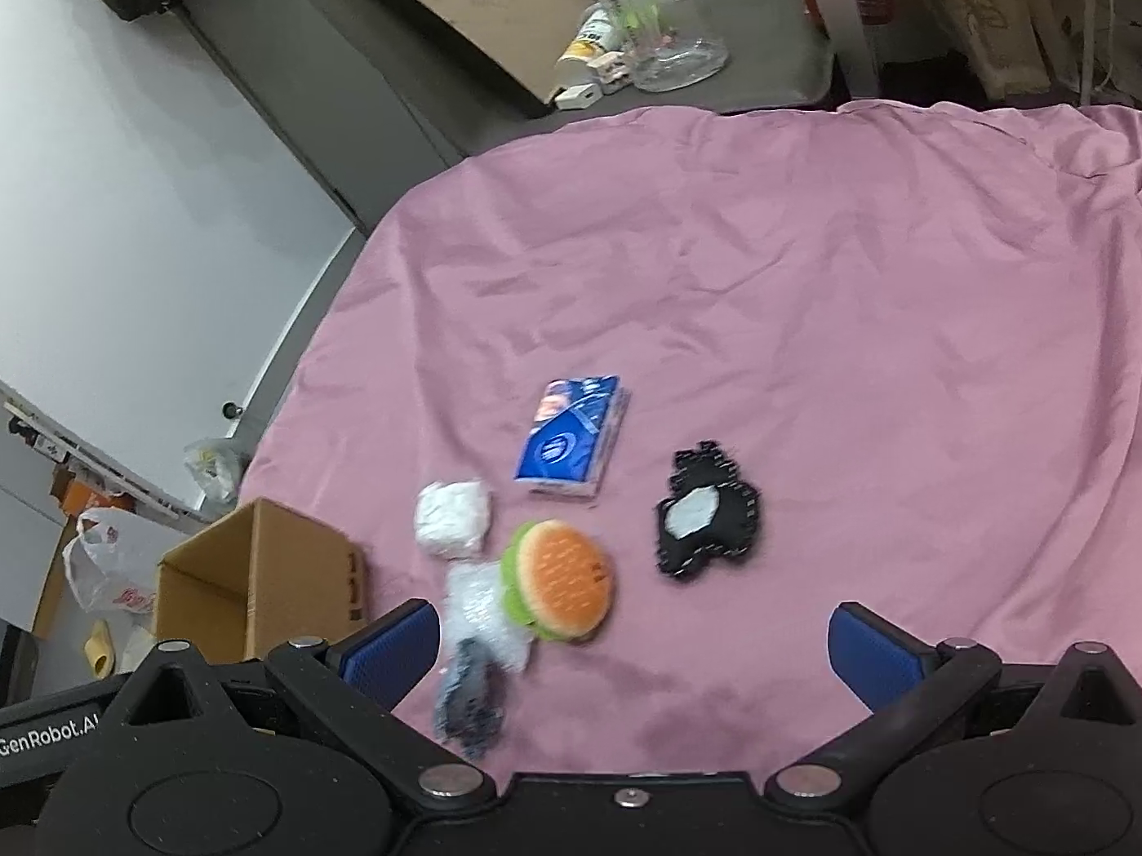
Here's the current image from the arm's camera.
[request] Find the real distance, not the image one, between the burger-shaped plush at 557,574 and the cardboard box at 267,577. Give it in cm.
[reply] Somewhere around 17.1 centimetres.
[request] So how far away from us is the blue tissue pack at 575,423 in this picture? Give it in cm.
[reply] I'd say 34.7 centimetres.
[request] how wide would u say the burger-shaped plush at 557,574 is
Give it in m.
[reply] Just about 0.056 metres.
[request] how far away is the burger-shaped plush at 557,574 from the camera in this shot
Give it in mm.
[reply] Looks like 280 millimetres.
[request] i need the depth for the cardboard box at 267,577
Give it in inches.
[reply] Roughly 11.6 inches.
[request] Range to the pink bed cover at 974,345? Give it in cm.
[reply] About 28.3 centimetres.
